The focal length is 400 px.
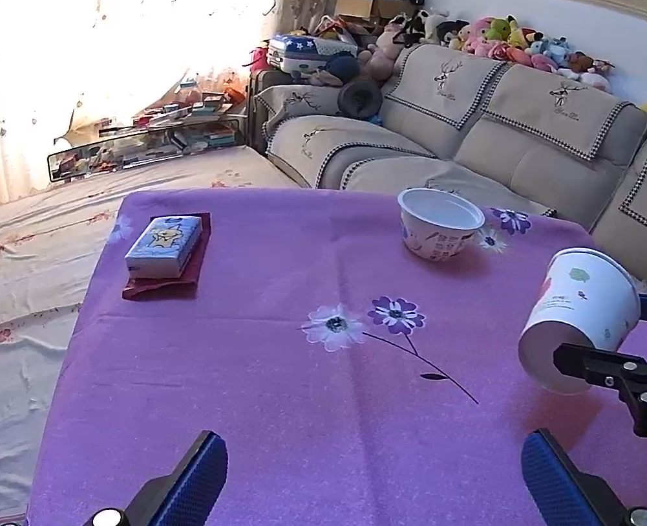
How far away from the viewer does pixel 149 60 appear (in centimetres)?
219.9

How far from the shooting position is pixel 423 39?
201.3 centimetres

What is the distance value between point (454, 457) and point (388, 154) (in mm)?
1457

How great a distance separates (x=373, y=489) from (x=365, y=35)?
105.10 inches

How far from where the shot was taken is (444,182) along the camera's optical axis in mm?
1275

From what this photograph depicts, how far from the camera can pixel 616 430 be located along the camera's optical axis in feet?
0.755

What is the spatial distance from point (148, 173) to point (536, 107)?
75.76 inches

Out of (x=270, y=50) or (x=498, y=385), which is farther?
(x=270, y=50)

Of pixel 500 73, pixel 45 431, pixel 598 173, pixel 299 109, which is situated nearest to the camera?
pixel 45 431

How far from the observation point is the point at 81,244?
1395mm

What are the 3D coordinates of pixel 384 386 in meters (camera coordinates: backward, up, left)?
(-0.261, -0.084, -0.041)

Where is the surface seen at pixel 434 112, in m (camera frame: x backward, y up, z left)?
(-1.807, 0.752, -0.514)

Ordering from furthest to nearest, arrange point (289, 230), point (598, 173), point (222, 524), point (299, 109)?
1. point (299, 109)
2. point (598, 173)
3. point (289, 230)
4. point (222, 524)

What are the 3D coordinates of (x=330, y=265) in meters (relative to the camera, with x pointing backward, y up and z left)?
(-0.381, -0.002, -0.007)

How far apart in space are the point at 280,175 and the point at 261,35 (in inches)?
50.24

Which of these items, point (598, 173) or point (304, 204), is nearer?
point (304, 204)

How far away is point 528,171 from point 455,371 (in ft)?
4.505

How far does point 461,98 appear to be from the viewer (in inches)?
66.70

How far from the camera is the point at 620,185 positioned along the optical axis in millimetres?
1112

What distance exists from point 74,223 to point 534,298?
180.6 cm

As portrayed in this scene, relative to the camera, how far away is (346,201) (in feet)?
1.511

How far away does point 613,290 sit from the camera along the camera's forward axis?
0.197m

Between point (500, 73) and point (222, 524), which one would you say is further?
point (500, 73)
